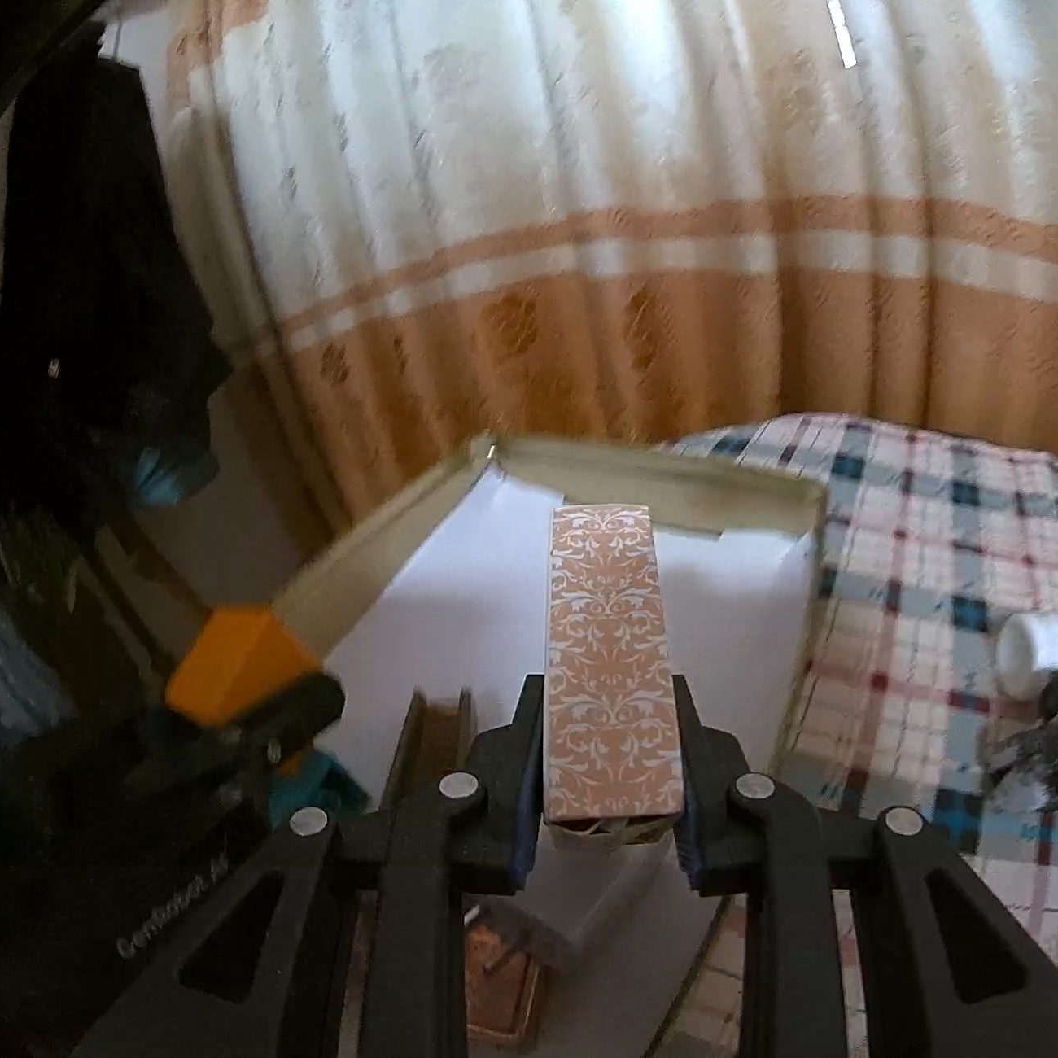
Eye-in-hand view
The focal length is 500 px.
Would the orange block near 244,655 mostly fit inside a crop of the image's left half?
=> yes
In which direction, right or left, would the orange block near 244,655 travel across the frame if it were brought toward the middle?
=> right
